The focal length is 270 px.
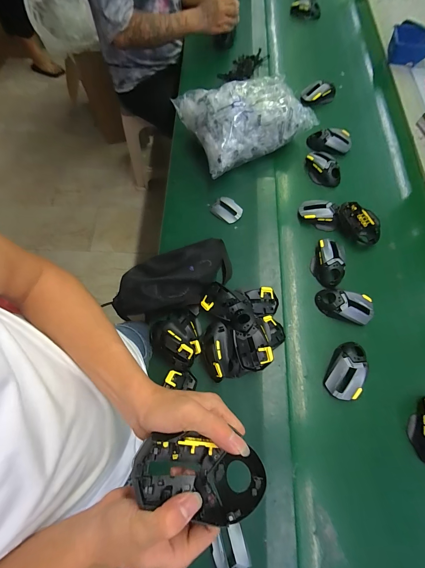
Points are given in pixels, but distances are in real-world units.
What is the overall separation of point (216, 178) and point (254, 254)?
0.773ft

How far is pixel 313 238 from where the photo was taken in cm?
66.3

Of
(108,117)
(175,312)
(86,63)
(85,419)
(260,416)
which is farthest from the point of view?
(108,117)

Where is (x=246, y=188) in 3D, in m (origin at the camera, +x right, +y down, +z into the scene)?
(0.091, -0.257, 0.723)

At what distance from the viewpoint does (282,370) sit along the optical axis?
1.817ft

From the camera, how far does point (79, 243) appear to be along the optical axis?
1499 millimetres

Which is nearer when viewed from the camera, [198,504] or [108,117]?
[198,504]

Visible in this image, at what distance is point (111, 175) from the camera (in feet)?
5.165

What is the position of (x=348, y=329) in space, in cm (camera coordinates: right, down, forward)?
(29.6, 9.9, 58.4)

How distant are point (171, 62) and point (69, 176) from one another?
95.5cm

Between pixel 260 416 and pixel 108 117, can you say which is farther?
pixel 108 117

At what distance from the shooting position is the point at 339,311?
1.876 feet

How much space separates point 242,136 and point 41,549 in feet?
2.545

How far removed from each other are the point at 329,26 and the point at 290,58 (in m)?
0.242

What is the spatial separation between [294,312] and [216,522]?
0.436 meters

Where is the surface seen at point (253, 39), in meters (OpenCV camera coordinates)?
(0.137, -0.826, 0.909)

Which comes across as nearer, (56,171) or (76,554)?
(76,554)

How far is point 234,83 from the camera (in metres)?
0.690

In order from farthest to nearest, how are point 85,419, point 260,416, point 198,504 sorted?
point 260,416 → point 85,419 → point 198,504

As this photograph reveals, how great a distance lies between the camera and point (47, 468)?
25.2 cm

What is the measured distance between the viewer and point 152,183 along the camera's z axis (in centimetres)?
148.7

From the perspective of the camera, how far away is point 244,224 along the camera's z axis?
68.2cm

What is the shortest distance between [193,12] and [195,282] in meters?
0.859
